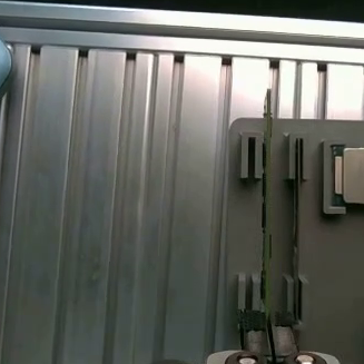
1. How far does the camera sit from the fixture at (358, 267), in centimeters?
Somewhere near 33.2cm.
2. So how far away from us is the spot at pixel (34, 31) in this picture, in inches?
The camera is 14.8in from the spot at pixel (34, 31).
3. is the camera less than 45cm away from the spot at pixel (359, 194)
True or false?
true
